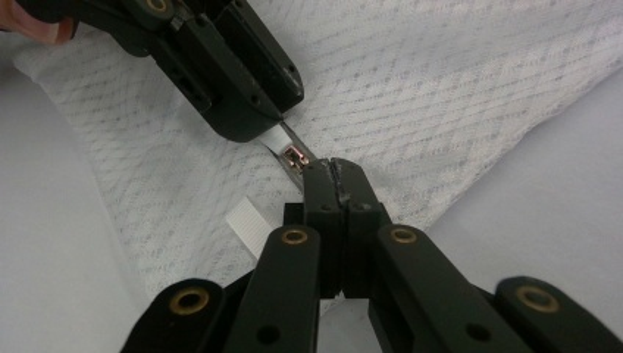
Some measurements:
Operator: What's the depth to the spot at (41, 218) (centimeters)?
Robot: About 14.0 centimeters.
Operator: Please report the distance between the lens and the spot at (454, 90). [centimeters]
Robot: About 12.3 centimeters.
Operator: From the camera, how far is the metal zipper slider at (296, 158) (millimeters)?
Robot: About 111 millimeters.
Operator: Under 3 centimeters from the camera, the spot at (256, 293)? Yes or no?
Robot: No.
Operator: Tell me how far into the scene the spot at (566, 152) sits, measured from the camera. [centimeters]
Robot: About 10.8 centimeters.
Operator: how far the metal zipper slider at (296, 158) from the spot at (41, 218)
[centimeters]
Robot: About 12.0 centimeters.
